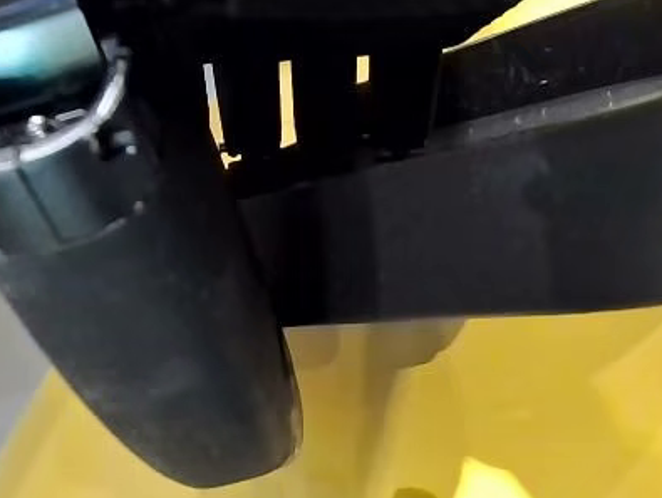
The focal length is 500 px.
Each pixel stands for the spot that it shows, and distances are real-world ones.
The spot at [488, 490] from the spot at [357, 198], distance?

Somewhere around 77 mm.

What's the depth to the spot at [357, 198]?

About 81 mm.

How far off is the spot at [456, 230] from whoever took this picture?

Close to 79 mm.

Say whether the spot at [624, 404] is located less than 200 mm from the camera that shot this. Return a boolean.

true

